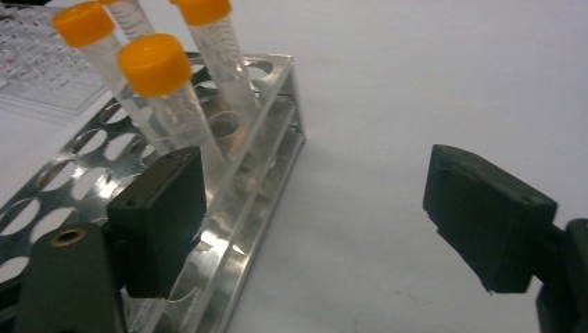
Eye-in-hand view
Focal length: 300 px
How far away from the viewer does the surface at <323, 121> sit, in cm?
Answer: 24.9 centimeters
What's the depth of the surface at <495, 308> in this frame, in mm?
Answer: 149 millimeters
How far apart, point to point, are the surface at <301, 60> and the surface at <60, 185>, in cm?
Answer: 23.6 centimeters
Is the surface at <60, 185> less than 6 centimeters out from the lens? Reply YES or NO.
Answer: NO
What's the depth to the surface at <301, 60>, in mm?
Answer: 309 millimeters
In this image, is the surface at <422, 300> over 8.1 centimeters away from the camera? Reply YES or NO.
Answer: YES
